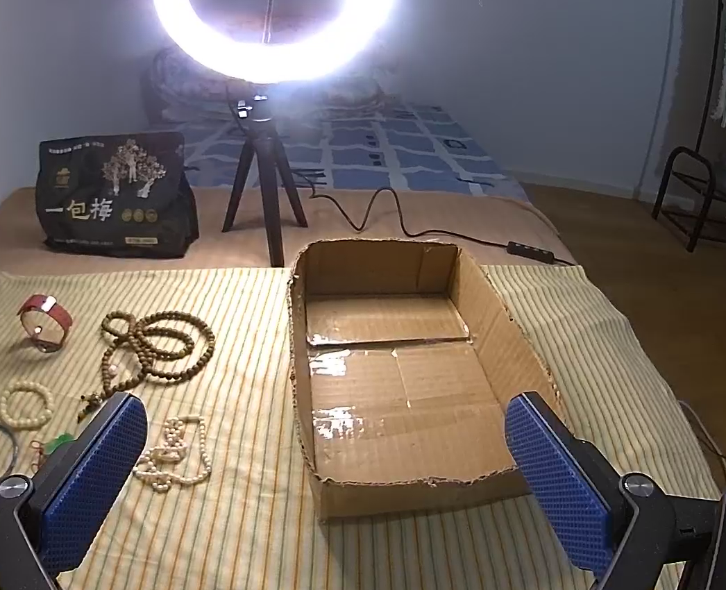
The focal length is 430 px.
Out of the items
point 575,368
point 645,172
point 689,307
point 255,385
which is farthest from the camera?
point 645,172

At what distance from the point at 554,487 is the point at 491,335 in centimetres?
29.3

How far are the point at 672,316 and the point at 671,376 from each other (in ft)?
0.991

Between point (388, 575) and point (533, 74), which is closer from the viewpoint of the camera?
point (388, 575)

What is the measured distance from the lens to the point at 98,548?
7.95 inches

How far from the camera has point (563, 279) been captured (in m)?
0.506

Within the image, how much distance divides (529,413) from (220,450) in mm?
249

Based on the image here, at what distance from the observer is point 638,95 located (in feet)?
5.087

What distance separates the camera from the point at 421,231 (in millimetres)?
599

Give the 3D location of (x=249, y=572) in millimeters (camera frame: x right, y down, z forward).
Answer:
(-64, 169, 212)

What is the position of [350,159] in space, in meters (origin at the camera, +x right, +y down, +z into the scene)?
(-0.024, -0.292, 0.896)

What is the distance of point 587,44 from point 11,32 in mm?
2001

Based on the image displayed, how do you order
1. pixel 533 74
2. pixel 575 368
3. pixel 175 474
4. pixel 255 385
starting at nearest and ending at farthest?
pixel 175 474 < pixel 255 385 < pixel 575 368 < pixel 533 74

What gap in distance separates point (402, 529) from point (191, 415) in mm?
178

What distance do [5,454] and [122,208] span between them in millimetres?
340

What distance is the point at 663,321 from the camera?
102.4 cm

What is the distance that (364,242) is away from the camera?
1.381 feet

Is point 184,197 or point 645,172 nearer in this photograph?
point 184,197

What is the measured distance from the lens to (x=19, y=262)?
447 mm

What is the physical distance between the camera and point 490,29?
1433mm

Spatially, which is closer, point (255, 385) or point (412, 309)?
point (255, 385)

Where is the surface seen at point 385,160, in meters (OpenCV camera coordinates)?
(0.052, -0.294, 0.908)

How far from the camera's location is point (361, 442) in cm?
29.8
